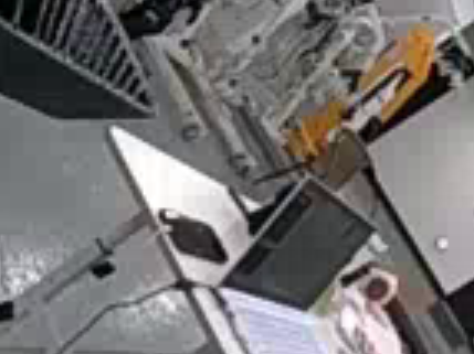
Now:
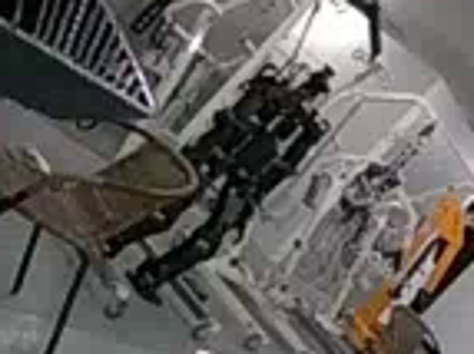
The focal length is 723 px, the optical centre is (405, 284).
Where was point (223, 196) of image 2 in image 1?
out of view
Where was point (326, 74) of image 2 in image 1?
out of view
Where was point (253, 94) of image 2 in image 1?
out of view
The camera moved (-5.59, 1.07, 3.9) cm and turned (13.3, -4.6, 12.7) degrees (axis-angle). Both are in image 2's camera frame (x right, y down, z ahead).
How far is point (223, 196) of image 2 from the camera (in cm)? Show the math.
Match in image 1: out of view, so can't triangulate
Estimated depth ≈ 346.6 cm
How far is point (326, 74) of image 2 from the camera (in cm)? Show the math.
Match in image 1: out of view, so can't triangulate
Estimated depth ≈ 331.4 cm
